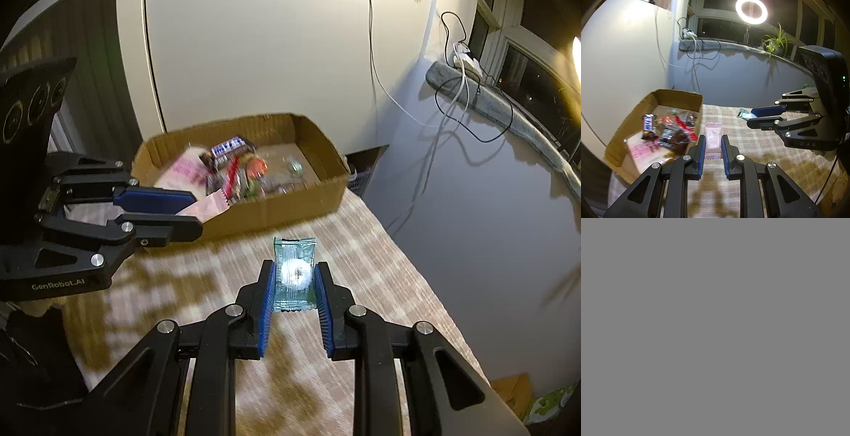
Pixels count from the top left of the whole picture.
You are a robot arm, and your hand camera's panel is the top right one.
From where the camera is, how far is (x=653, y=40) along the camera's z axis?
12.05 inches

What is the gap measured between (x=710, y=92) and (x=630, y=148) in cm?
66.8

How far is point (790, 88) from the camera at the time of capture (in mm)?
736

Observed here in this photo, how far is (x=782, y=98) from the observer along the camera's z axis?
0.158 m

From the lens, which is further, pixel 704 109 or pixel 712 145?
pixel 704 109

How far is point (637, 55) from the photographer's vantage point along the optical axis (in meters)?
0.236

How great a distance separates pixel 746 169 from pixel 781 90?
0.926 m

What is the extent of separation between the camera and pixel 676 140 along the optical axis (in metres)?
0.172

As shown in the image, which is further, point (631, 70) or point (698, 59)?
point (698, 59)

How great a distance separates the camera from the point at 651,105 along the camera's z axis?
0.283 metres

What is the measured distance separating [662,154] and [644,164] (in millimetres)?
40

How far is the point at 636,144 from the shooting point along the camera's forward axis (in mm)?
160

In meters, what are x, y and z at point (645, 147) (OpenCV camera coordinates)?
(-0.134, 0.070, 0.163)

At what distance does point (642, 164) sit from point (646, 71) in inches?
13.48

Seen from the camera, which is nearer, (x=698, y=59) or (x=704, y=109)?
(x=704, y=109)

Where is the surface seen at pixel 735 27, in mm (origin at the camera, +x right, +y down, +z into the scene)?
(248, -966, 872)

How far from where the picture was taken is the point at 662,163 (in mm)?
151
